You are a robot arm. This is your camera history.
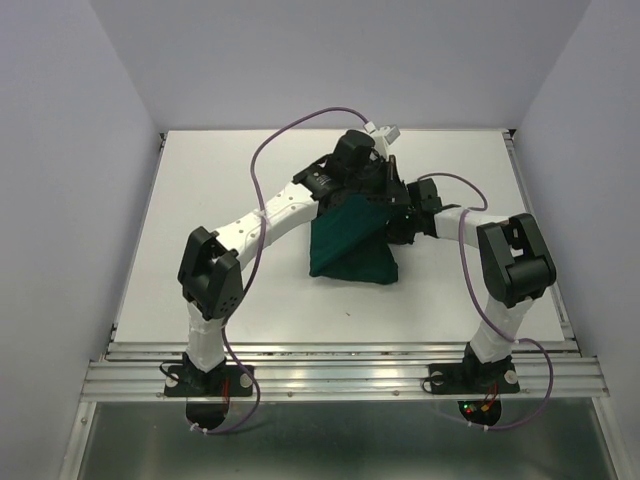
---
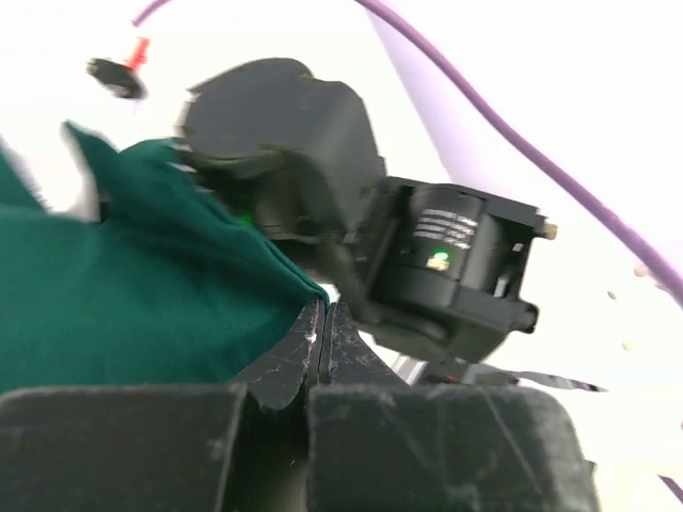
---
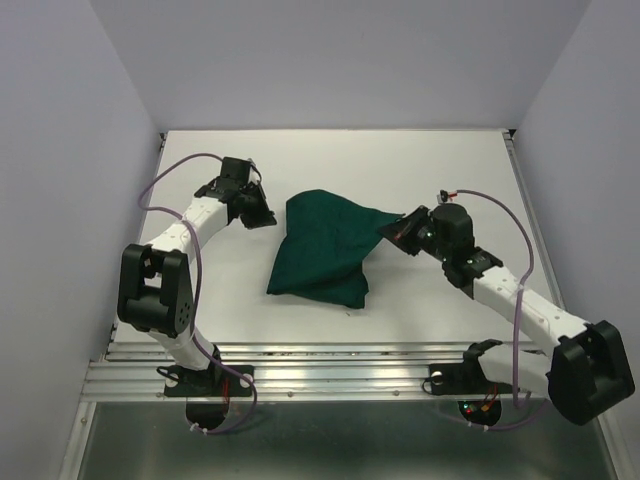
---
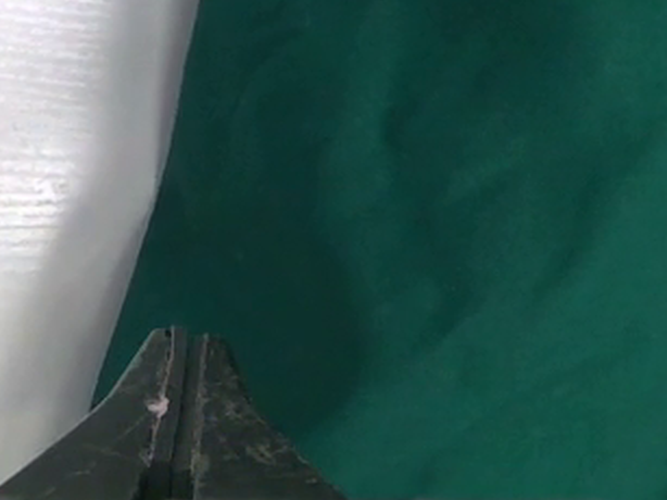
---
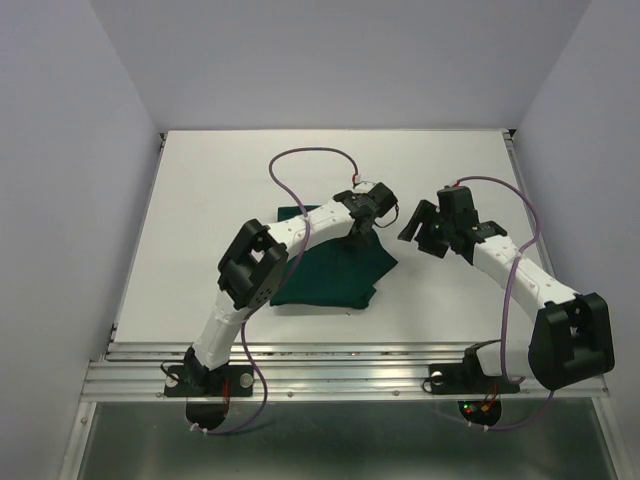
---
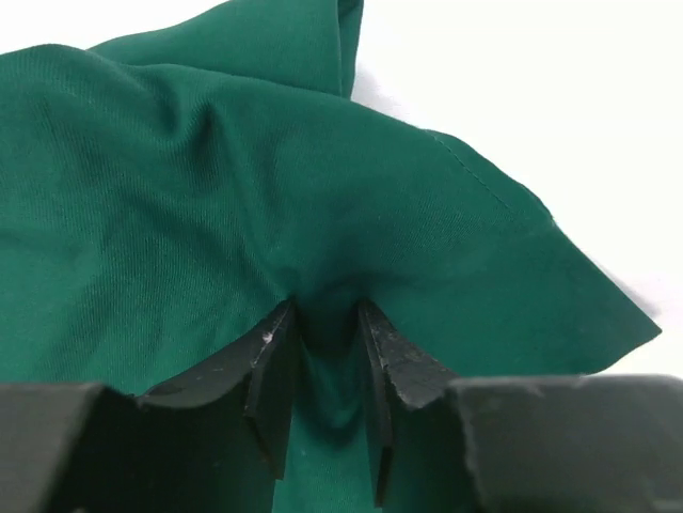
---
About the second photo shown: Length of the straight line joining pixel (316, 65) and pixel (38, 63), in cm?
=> 25.6 cm
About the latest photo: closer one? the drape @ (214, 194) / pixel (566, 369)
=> the drape @ (214, 194)
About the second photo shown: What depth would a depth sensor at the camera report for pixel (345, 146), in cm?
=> 15.0 cm
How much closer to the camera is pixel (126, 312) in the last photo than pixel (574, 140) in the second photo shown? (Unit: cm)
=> 37.7 cm
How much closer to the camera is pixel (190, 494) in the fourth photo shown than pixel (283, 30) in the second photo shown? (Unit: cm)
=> 34.5 cm
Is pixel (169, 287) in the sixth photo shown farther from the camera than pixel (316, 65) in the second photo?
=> no
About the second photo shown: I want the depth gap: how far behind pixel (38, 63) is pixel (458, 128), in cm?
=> 29.0 cm
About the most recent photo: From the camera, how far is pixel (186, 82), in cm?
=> 11.2 cm
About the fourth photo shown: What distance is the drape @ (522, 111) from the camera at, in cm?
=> 23.8 cm
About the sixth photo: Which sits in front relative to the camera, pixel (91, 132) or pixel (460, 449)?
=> pixel (460, 449)
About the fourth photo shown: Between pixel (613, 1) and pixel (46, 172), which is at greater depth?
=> pixel (613, 1)
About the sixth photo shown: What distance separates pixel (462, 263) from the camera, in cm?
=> 14.4 cm
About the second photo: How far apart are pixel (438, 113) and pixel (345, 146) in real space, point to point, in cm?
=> 47.5 cm
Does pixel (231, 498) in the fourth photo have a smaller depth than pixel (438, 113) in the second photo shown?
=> yes
